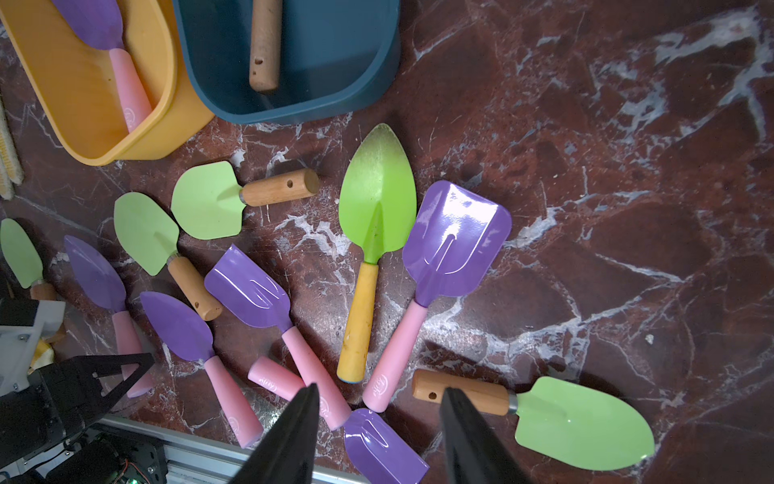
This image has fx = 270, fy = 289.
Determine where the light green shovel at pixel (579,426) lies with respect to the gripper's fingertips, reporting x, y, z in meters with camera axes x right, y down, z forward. [0.170, 0.093, 0.135]
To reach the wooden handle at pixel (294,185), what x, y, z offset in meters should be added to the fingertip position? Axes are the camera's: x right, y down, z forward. [-0.072, -0.097, 0.138]
